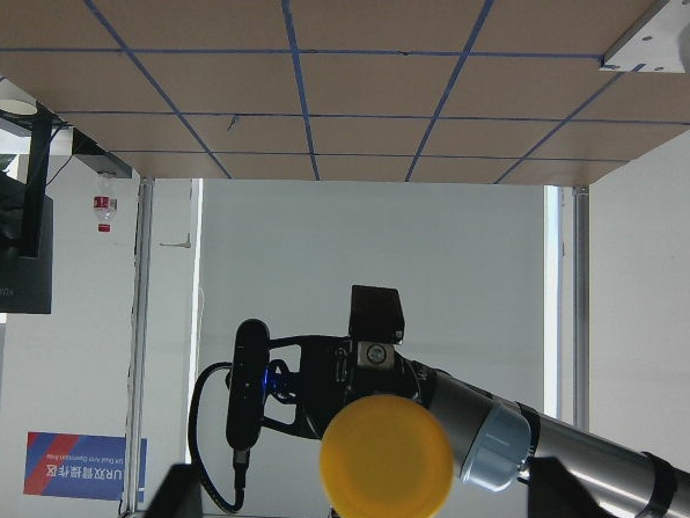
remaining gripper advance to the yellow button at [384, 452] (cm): 1.1
